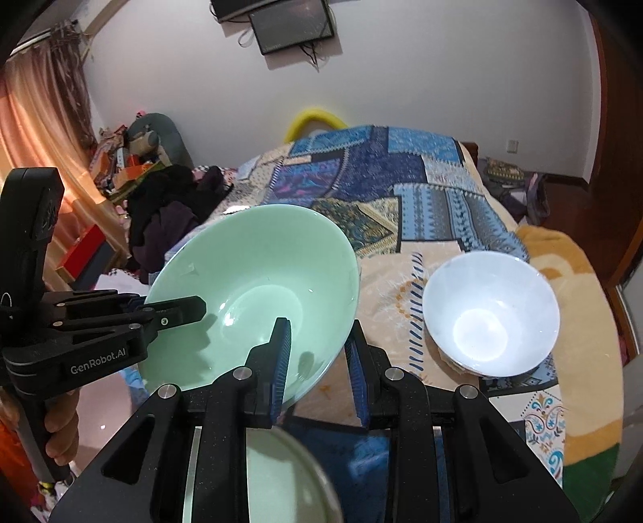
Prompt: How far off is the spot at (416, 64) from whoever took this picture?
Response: 90.3 centimeters

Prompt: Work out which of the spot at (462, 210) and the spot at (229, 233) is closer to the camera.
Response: the spot at (229, 233)

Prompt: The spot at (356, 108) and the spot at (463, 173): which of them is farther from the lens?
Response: the spot at (356, 108)

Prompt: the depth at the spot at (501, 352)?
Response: 18.3 centimeters

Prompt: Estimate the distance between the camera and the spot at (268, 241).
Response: 17.7 centimeters

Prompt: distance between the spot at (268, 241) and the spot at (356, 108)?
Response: 134.3 centimeters

